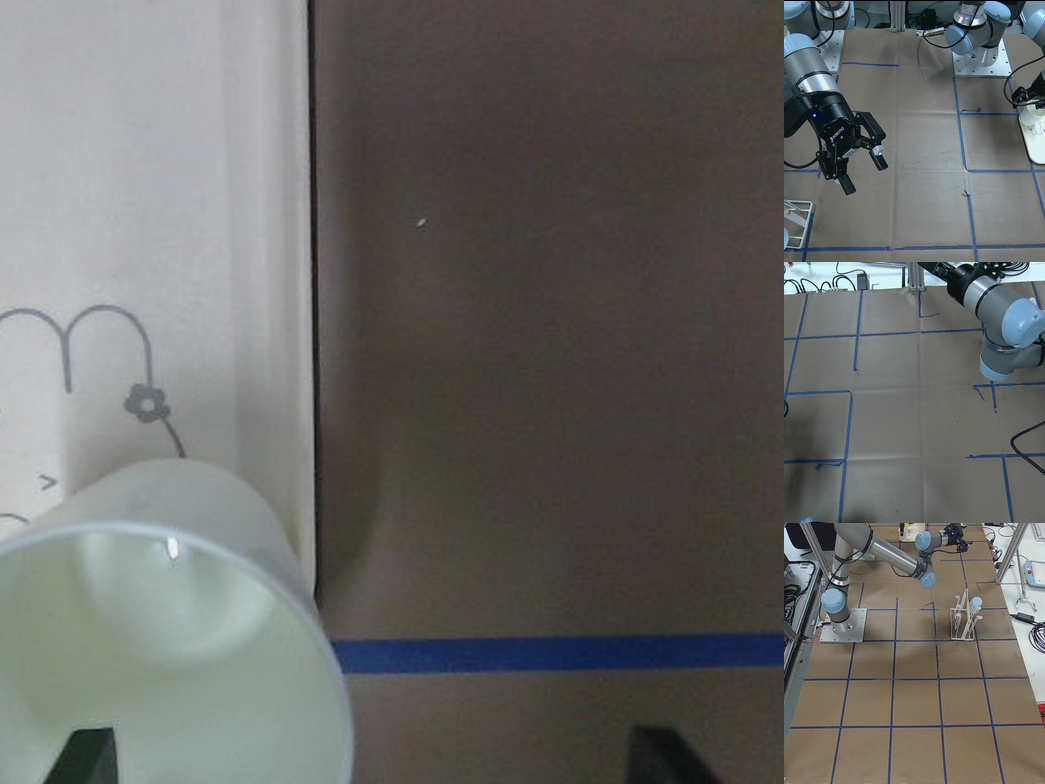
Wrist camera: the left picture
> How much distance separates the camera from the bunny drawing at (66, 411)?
208mm
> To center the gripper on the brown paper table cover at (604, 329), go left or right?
right
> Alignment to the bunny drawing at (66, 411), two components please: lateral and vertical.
left by 74mm, then up by 59mm
